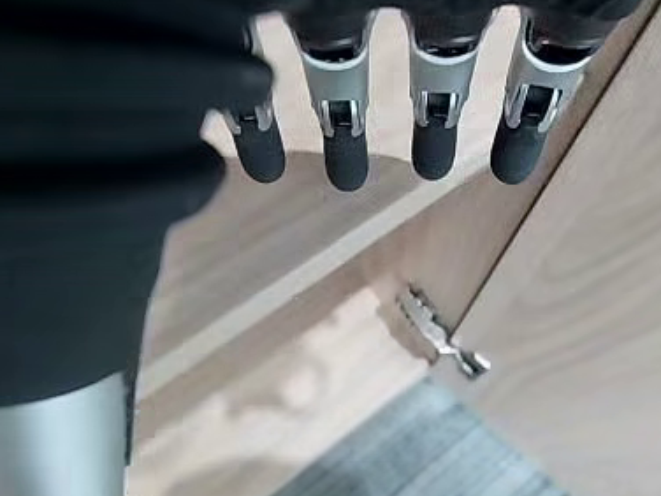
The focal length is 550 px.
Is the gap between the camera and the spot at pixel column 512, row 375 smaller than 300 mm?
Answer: No.
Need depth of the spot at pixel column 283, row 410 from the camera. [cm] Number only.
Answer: 51.3
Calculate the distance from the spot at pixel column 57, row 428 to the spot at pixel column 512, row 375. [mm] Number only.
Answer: 419
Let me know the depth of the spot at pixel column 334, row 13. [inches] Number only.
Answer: 3.0
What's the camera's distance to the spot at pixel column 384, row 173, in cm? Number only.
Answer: 19.4
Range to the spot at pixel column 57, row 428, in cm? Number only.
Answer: 6.9
